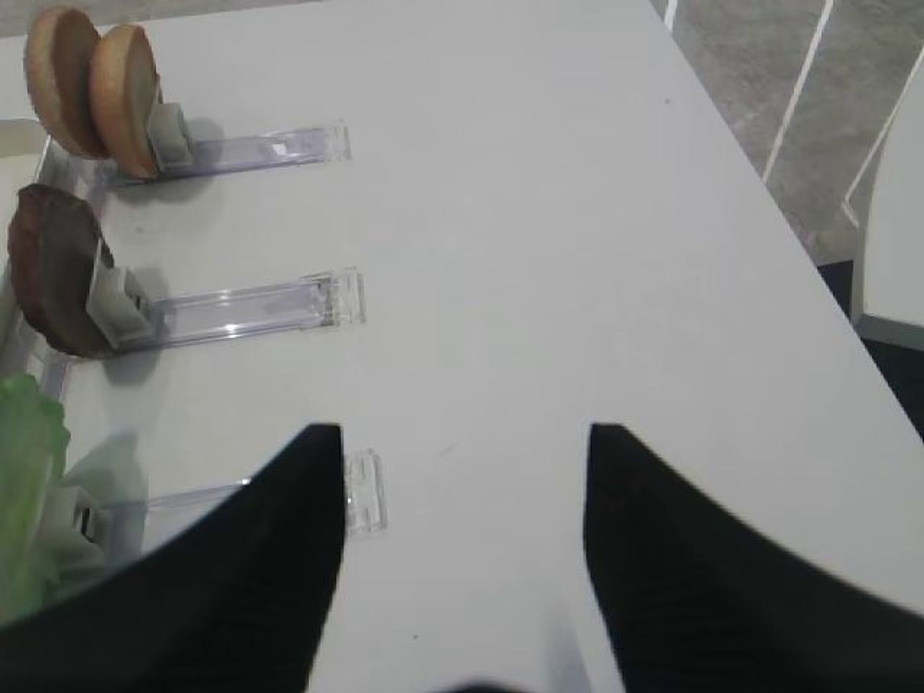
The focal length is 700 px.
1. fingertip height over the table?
To bring its tips level with the table, the hand must descend 20.9 cm.
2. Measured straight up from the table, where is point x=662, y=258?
Relative to the table, the height of point x=662, y=258 is 0.0 cm.
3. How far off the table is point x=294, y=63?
Relative to the table, the height of point x=294, y=63 is 0.0 cm.
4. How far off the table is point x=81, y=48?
Point x=81, y=48 is 9.3 cm above the table.
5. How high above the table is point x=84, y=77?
Point x=84, y=77 is 8.1 cm above the table.
